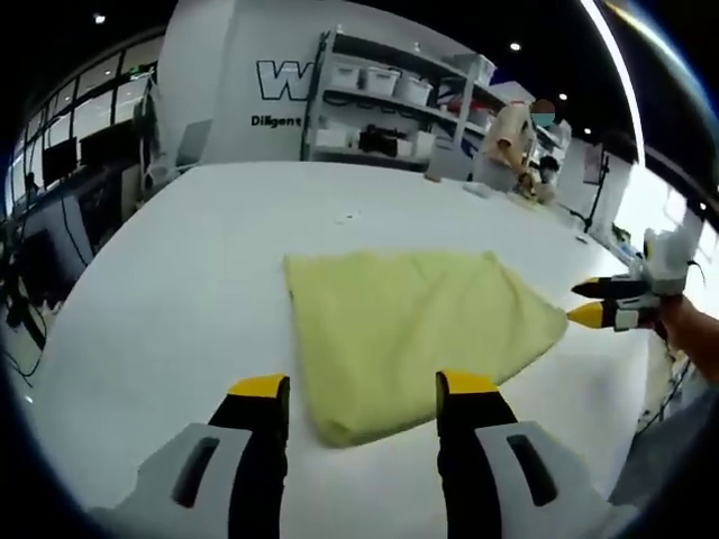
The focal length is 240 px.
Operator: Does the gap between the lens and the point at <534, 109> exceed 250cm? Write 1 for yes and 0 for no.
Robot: 0
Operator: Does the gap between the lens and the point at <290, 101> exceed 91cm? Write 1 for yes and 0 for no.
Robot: 1
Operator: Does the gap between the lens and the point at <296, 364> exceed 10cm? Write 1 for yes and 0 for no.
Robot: 1
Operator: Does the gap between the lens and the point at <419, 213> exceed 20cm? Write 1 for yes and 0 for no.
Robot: 1
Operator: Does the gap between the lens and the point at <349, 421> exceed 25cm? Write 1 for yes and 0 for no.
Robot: 0
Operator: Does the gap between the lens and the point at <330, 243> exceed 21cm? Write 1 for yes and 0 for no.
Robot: 1
